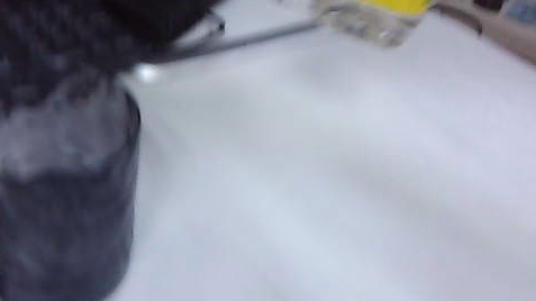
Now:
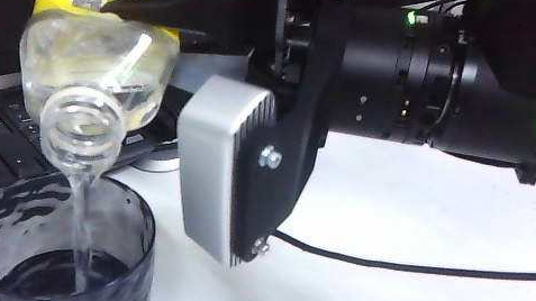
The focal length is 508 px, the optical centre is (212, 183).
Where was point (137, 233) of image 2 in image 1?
[122, 125]
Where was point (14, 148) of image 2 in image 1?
[0, 44]
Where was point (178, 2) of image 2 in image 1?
out of view
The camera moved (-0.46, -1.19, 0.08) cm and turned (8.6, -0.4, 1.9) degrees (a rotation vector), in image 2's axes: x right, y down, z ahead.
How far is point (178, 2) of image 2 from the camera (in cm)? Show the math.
Match in image 1: out of view, so can't triangulate
Estimated depth ≈ 20.9 cm
